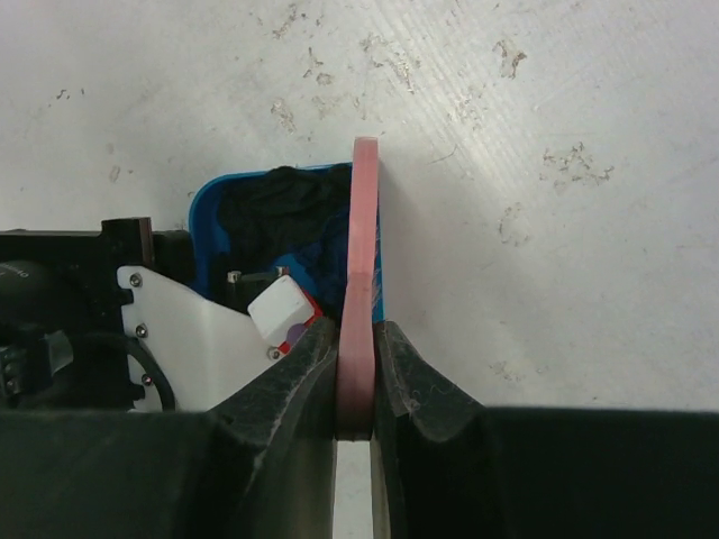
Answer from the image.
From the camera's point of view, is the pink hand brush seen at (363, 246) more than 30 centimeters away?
no
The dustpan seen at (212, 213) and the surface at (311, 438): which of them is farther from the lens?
dustpan seen at (212, 213)
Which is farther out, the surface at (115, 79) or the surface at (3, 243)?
surface at (115, 79)
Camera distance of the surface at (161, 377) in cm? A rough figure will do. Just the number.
18
